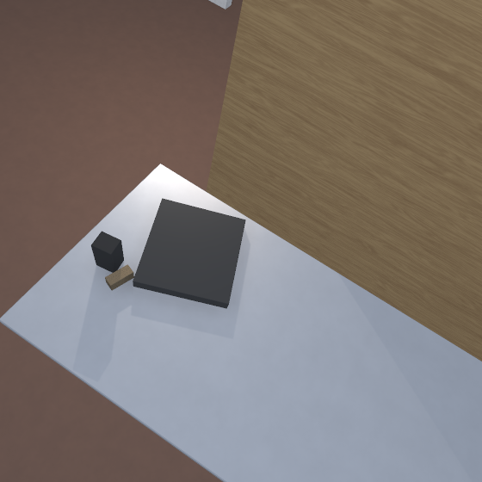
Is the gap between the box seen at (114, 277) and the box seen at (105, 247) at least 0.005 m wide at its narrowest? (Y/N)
Y
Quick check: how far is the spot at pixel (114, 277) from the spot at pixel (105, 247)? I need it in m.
approx. 0.075 m
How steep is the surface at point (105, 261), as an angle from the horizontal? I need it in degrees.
approx. 90°
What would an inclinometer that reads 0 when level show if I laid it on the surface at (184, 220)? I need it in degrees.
approx. 0°
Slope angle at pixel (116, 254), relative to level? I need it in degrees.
approx. 89°
